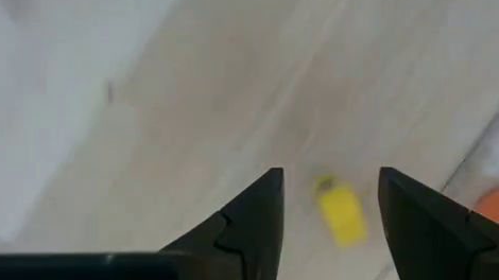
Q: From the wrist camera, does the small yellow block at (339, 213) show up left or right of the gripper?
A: To center on the small yellow block at (339, 213), the arm must translate right.
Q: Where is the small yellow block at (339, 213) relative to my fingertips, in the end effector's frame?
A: The TCP reaches the small yellow block at (339, 213) after a tool-frame translation of 0.4 in right, 2.0 in down and 2.2 in forward.
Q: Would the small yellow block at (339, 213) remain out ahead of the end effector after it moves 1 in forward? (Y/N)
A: Y
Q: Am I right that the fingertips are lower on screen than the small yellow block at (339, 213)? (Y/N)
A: N.
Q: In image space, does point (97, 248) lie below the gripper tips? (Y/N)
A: Y.
